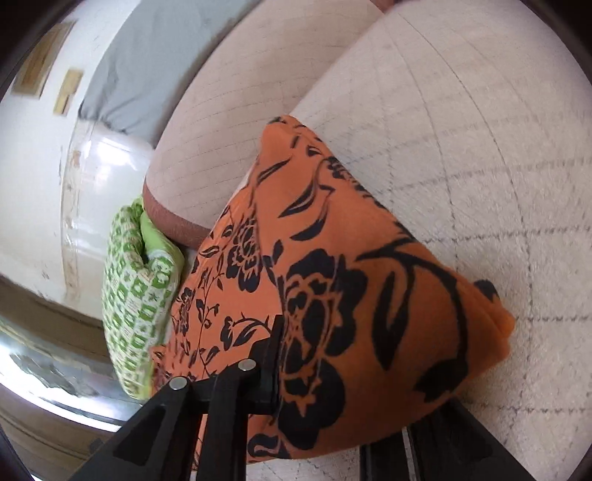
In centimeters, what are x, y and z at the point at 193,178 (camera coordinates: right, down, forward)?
(-21.4, -16.4, 40.1)

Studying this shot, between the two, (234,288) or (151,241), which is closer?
(234,288)

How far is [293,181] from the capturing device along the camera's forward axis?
130 millimetres

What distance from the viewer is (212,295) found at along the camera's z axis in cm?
21.4

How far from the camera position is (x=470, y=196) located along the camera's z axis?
8.1 cm

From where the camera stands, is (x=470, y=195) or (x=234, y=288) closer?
(x=470, y=195)

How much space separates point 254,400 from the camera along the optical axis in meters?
0.07

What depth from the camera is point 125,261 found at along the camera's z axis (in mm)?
395

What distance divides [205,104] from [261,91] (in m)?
0.11

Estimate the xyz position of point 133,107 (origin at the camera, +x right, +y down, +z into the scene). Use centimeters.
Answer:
(-42.1, -38.8, 36.0)

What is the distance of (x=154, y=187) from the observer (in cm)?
42.1

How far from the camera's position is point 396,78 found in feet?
0.46

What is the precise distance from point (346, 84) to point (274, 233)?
0.21 meters

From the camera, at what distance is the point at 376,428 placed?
0.156 feet

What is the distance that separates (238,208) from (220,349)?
0.15 meters

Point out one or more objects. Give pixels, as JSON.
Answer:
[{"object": "white wall", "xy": [33, 155]}]

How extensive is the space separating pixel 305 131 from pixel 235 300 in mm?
142
